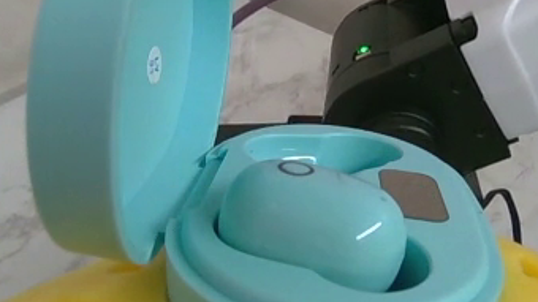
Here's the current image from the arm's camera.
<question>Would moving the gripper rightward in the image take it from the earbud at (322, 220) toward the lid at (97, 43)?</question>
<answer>no</answer>
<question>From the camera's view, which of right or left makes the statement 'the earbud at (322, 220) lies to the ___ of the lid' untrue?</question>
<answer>left</answer>
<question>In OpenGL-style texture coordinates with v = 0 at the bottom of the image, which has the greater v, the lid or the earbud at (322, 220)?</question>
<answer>the lid</answer>
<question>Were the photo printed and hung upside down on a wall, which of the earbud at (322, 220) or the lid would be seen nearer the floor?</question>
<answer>the lid</answer>
